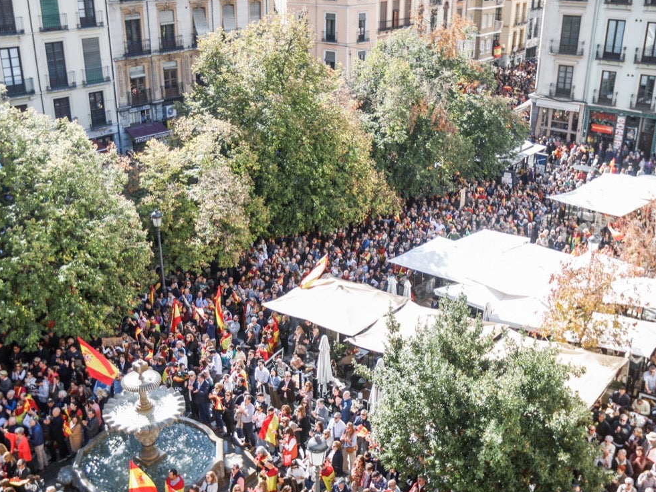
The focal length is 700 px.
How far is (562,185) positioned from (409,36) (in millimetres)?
10036

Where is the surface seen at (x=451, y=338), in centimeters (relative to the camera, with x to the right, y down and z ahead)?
(231, 173, 1307)

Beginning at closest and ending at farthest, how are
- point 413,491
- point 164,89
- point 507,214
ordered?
1. point 413,491
2. point 507,214
3. point 164,89

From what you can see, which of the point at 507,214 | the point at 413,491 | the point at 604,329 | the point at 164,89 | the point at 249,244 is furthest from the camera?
the point at 164,89

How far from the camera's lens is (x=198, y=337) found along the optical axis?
64.0ft

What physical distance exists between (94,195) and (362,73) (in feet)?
54.0

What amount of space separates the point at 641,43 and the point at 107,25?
29.4 meters

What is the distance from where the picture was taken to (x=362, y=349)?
2043 centimetres

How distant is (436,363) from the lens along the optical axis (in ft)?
41.1

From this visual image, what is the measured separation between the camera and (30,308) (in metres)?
18.0

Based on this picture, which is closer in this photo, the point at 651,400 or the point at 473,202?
the point at 651,400

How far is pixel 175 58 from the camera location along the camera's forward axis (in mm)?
40075

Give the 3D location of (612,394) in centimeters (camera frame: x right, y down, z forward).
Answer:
(680, 356, 1671)

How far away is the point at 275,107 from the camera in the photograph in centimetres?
2486

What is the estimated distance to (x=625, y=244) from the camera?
2253cm

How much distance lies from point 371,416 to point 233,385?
4.98 m

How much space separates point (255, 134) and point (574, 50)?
26.2 meters

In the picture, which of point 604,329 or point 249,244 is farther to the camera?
point 249,244

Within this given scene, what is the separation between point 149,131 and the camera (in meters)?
38.8

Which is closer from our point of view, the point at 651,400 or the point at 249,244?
the point at 651,400

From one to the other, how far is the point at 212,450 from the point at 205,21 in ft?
101

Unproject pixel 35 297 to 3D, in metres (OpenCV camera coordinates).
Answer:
(-7.51, 1.33, 17.89)

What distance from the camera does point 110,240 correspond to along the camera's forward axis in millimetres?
19030
